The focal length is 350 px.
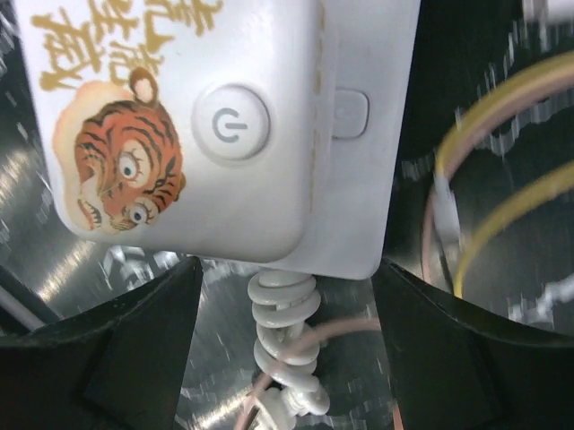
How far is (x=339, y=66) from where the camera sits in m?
0.108

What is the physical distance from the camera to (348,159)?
119mm

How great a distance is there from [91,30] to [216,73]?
23mm

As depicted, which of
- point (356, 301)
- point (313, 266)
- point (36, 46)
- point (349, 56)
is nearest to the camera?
point (36, 46)

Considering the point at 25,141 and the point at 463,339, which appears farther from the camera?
the point at 25,141

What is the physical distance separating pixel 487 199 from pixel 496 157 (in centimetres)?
1.7

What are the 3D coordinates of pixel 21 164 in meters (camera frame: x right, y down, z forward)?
(-0.138, -0.028, 0.179)

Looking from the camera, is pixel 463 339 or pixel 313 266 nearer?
pixel 463 339

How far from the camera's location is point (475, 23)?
0.124 meters

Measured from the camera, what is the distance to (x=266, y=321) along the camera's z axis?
0.493 ft

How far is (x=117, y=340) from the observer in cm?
7.7

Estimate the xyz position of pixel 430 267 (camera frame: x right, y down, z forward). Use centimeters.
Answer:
(6.3, 2.2, 15.7)

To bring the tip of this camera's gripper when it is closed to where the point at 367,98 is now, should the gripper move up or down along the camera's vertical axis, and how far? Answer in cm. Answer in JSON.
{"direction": "up", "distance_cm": 5.7}

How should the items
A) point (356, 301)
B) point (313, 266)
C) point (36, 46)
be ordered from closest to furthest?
1. point (36, 46)
2. point (313, 266)
3. point (356, 301)

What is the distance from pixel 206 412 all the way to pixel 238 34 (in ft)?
0.726

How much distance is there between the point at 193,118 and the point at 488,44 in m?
0.117

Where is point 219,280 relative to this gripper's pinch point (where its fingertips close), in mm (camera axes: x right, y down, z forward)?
(-35, 13, 31)

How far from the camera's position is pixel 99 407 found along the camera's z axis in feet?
0.230

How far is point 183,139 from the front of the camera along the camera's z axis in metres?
0.067

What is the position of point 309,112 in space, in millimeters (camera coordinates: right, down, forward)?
(4, -20, 67)

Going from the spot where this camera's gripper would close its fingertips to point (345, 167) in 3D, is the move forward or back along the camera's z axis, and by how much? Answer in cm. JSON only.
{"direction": "back", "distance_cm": 2.9}

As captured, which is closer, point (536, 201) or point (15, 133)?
point (536, 201)

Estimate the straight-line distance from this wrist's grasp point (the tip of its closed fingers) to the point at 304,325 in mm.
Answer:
34

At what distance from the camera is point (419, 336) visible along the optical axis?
0.311ft

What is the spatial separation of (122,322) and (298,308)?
0.083 m

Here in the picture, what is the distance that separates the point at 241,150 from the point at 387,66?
66 millimetres

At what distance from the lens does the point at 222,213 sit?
73mm
